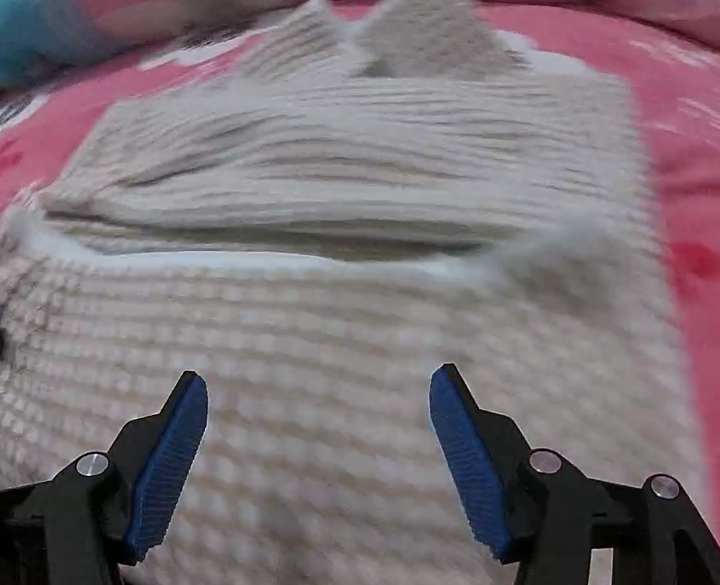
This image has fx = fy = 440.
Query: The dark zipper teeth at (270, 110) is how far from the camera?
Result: No dark zipper teeth in view, so I can't say.
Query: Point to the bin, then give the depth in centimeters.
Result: I can't tell, because I don't see any bin.
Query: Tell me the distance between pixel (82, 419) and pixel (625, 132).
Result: ~34 centimetres
